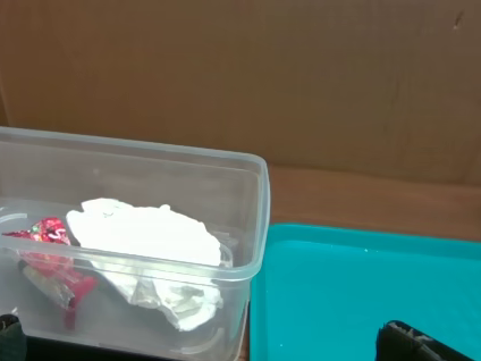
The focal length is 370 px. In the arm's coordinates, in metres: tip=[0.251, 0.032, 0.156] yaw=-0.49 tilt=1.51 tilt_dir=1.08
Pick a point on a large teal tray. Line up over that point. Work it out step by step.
Large teal tray: at (344, 279)
Going straight down, the gripper lands: below the picture
Offset right in the picture ≈ 0.153 m
Offset up in the picture ≈ 0.215 m
Picture right, in the arm's axes = (cos(yaw), sin(yaw)) = (cos(-0.49), sin(-0.49)) = (0.882, -0.471)
Picture up, in the arm's axes = (-sin(yaw), cos(yaw)) = (0.471, 0.882)
Move = offset right × picture right + offset up × picture up = 0.153 × (0.882, -0.471) + 0.215 × (0.471, 0.882) = (0.236, 0.118) m
New position = tip + move = (0.251, 0.032) + (0.236, 0.118) = (0.487, 0.150) m
Distance to move = √(0.236² + 0.118²) = 0.264 m
Lined up before moving (within 0.02 m)? 0.264 ≥ 0.02, so no
